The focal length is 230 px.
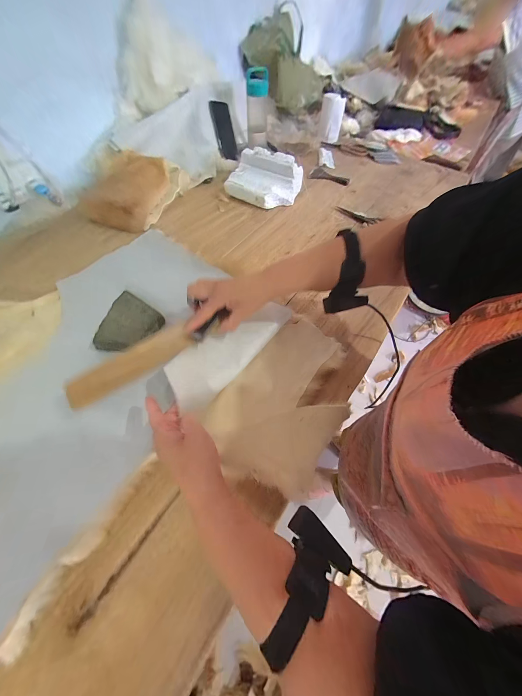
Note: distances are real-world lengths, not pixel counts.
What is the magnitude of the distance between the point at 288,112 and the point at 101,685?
1.535 metres

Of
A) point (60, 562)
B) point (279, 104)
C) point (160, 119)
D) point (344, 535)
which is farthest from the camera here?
point (344, 535)

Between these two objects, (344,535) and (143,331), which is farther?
(344,535)

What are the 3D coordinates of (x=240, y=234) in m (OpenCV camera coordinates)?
(-0.057, -0.316, 0.625)

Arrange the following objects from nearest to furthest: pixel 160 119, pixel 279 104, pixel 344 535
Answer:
pixel 160 119, pixel 279 104, pixel 344 535

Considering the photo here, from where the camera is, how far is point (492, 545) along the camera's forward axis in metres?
0.159

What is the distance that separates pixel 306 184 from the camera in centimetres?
74.7

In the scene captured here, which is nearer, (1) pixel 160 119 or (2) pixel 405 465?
(2) pixel 405 465

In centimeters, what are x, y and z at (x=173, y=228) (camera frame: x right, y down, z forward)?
(-23.4, -32.1, 60.5)

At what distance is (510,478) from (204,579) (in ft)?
1.133

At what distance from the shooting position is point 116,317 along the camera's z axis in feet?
1.461

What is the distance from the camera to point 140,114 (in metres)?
0.668

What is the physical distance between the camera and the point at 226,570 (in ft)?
0.685

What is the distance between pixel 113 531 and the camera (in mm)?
309

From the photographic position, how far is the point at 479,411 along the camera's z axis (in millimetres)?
212

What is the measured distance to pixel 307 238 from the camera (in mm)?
628

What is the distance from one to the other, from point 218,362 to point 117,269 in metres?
0.363

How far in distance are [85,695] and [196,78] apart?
1189mm

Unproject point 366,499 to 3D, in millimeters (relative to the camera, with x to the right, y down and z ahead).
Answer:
(188, 268, 399)

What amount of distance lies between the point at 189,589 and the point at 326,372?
364 millimetres

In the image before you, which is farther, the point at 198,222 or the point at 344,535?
the point at 344,535

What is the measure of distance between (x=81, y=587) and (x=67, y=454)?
16.7 centimetres

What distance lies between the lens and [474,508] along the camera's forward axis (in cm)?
17.0
